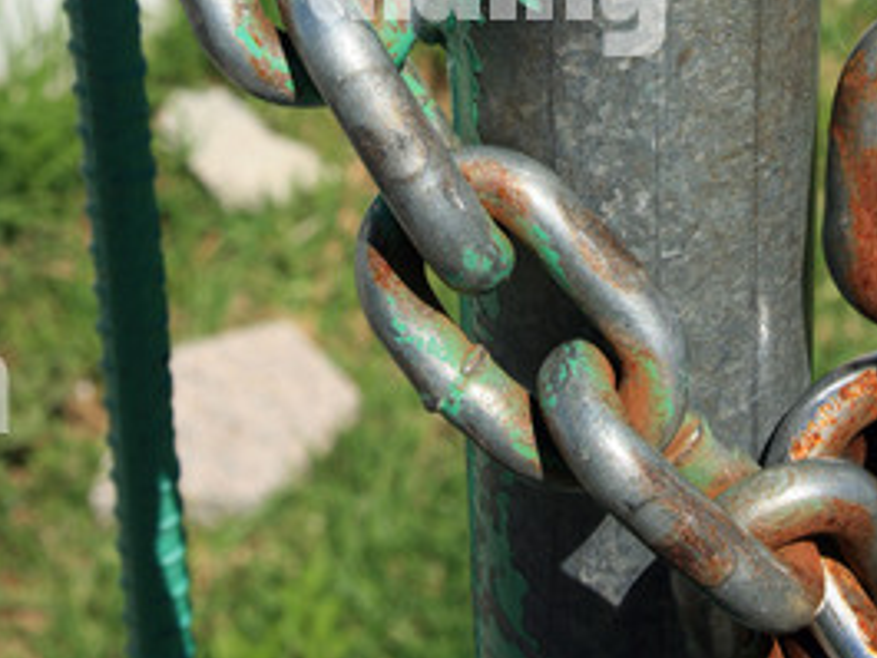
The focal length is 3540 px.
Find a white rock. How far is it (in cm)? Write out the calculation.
Pixel: (249, 418)
Edges: (100, 517), (322, 355)
Size in the image = √((322 - 100)² + (517 - 355)²) = 275 px
Real size ≈ 17.0 cm
Distance = focal length × real size / size in the image = 3540 × 17.0 / 275 = 218.8 cm
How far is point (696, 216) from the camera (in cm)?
85.3
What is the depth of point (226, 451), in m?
2.156
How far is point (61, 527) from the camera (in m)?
2.110
